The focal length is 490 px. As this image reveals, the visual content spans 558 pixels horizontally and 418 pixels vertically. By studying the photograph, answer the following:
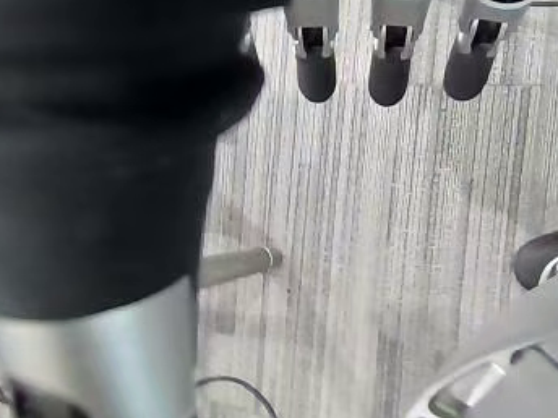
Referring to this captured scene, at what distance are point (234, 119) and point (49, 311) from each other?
0.127 ft

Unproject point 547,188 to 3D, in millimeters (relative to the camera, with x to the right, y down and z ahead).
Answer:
(308, -23, 543)

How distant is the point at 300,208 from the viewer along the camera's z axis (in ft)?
2.208

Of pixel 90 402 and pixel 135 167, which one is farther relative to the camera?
pixel 90 402

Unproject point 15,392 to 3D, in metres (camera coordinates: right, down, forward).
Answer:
(-0.042, 0.029, 0.083)

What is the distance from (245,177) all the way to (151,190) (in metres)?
0.644

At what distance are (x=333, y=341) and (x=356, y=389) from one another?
0.067m

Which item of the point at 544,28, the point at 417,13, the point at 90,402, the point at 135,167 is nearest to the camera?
the point at 135,167

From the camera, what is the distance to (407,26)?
140 mm

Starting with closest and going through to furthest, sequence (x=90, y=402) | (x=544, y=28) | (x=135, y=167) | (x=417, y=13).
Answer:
(x=135, y=167)
(x=90, y=402)
(x=417, y=13)
(x=544, y=28)

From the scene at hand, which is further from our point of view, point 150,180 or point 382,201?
point 382,201

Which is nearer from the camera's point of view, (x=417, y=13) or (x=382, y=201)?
(x=417, y=13)

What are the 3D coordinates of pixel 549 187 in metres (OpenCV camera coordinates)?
(0.309, -0.025, 0.542)

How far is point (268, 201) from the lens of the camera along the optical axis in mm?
694

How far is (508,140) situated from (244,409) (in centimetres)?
50.9

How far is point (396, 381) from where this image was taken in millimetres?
623

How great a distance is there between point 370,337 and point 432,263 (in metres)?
0.127

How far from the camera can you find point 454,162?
586 millimetres

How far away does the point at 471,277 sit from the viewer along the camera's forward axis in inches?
22.96

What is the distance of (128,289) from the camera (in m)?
0.074

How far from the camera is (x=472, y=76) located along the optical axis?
0.536 ft

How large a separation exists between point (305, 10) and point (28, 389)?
10.6cm

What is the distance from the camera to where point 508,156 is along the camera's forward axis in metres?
0.559
